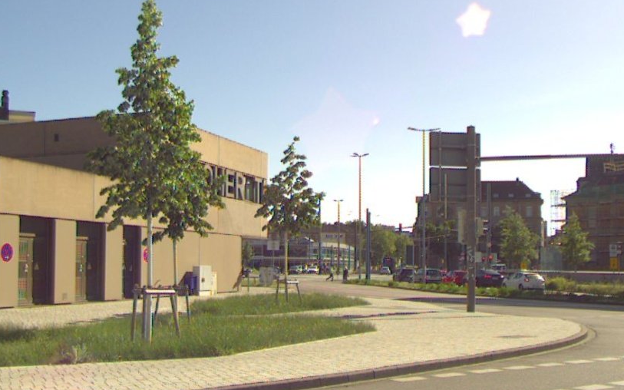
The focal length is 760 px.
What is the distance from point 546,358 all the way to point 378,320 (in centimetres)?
758

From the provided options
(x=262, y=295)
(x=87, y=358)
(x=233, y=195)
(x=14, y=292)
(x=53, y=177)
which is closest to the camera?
(x=87, y=358)

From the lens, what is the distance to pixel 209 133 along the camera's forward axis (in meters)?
36.7

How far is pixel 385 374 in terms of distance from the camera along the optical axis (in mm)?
9988

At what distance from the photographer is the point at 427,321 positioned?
18785 millimetres

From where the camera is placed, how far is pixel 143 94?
1325cm

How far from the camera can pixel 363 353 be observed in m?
11.3

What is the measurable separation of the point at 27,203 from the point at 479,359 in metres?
17.2

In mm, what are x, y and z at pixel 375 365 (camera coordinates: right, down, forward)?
(843, 2219, 10295)

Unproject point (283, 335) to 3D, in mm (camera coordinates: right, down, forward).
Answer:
(-566, 2590, 14466)

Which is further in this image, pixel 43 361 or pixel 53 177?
pixel 53 177

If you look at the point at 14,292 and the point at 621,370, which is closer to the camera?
the point at 621,370

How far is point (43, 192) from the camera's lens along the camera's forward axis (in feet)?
80.8

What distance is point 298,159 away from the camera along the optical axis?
27.0 m

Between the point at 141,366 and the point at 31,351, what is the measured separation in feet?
7.55

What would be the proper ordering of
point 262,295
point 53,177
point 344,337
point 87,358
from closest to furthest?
point 87,358, point 344,337, point 53,177, point 262,295

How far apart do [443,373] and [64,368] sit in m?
5.00

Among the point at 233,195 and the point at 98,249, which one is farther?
the point at 233,195

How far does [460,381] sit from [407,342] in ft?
12.6

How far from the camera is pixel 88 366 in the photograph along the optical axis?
400 inches

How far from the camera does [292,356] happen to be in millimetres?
11033

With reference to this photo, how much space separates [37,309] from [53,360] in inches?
440

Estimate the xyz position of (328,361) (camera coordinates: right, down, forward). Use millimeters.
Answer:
(207, 2217, 10378)
